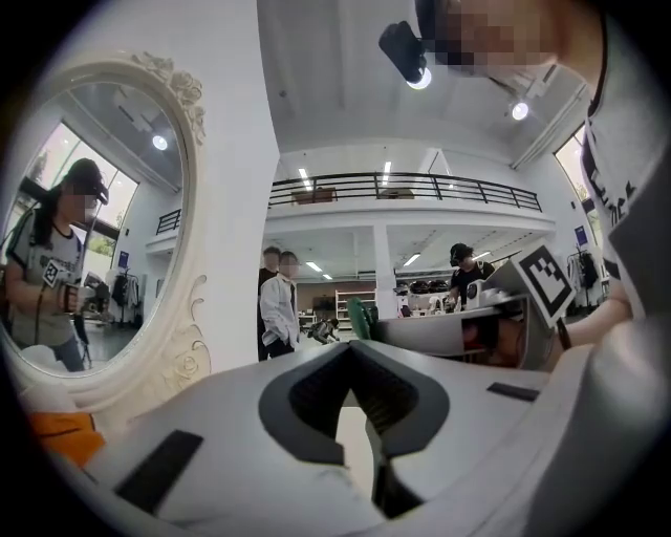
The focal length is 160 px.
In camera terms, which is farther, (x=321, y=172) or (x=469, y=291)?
(x=321, y=172)

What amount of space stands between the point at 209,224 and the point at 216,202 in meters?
0.08

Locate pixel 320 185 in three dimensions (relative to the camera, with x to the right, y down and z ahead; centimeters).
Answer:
(-39.7, -160.8, 287.2)

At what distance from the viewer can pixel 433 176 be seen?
2.60 metres

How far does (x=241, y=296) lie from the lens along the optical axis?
0.53m

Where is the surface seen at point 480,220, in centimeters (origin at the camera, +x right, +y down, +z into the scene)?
(252.5, -84.0, 224.1)

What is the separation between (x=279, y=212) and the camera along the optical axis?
8.358 ft

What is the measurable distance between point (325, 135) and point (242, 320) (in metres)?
3.46

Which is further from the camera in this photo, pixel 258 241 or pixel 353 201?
pixel 353 201

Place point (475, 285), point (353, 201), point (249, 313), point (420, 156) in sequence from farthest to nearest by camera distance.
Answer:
point (420, 156) → point (353, 201) → point (249, 313) → point (475, 285)

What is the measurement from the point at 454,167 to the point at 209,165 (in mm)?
4364

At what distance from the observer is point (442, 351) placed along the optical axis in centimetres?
9.1

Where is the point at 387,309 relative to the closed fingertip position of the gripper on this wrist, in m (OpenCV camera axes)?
(0.654, 0.552, 2.037)

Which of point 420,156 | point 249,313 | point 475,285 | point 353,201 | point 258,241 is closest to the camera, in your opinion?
point 475,285

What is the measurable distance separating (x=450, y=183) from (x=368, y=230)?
6.802ft

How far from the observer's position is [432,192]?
2.71 metres

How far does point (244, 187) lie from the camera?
0.54 metres

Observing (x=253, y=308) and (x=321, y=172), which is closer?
(x=253, y=308)

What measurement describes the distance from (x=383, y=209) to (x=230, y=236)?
2301mm

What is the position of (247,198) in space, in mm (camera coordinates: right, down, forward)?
(-383, -284, 570)

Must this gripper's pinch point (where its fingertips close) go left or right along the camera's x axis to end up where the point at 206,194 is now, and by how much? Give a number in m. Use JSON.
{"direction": "left", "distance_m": 0.371}

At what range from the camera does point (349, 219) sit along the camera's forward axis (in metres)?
2.44

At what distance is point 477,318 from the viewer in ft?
0.28

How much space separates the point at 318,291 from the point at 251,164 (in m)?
3.73

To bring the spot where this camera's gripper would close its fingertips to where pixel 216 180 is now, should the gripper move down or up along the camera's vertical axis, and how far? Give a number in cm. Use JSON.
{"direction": "up", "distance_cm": 32.2}

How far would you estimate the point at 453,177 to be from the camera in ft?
8.32

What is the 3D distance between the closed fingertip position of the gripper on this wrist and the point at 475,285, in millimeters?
145
